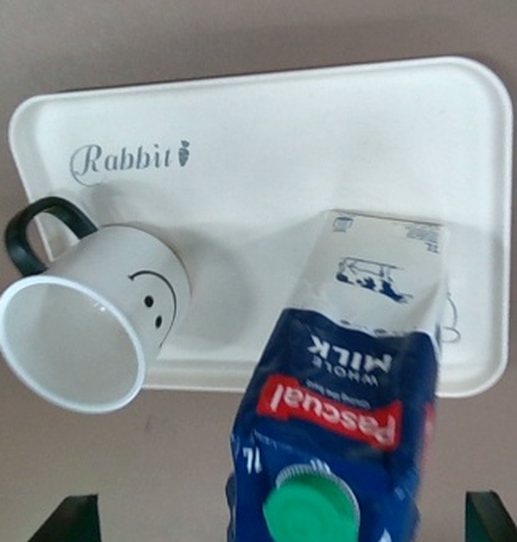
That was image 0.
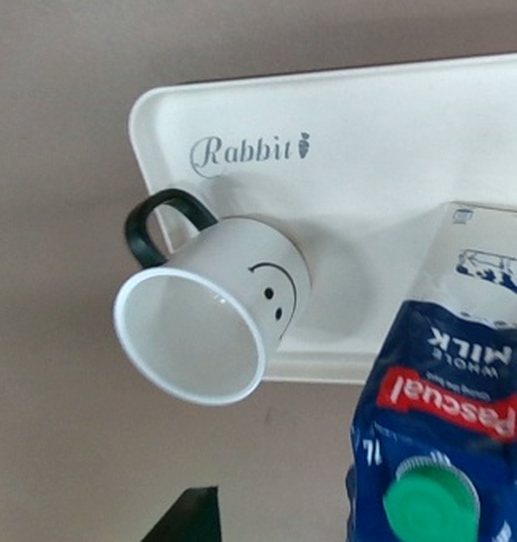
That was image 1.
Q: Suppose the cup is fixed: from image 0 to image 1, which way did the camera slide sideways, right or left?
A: left
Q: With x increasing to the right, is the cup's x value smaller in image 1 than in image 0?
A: no
